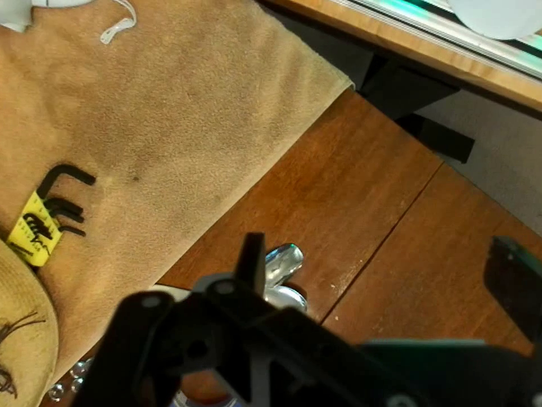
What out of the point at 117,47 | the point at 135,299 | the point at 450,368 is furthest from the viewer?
the point at 117,47

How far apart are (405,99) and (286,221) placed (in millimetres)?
427

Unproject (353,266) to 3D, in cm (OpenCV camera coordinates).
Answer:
(10.1, 7.7, 49.9)

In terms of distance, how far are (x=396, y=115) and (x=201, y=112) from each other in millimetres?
560

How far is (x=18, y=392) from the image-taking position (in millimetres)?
500

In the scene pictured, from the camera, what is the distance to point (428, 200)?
49.1 cm

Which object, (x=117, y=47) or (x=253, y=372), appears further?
(x=117, y=47)

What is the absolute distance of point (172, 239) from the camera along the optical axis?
1.626 feet

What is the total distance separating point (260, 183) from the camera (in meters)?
0.493

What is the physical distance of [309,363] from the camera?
8.1cm

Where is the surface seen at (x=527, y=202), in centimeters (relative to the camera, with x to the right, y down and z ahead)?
(77.9, -0.3, 121.9)

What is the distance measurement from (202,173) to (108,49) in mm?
174

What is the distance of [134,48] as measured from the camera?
0.479 metres

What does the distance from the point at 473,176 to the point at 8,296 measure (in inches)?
46.46

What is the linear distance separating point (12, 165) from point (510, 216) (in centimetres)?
58.9

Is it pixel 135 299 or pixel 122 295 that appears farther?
pixel 122 295

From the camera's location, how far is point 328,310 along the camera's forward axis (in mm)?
504

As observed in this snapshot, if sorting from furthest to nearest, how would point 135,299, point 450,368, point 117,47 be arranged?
point 117,47
point 135,299
point 450,368

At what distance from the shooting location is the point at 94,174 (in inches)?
19.37

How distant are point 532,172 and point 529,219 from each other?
0.475ft

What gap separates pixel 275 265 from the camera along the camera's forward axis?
49.3cm

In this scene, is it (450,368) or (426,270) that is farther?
(426,270)

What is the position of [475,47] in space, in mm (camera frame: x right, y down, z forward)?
(224, -171, 443)
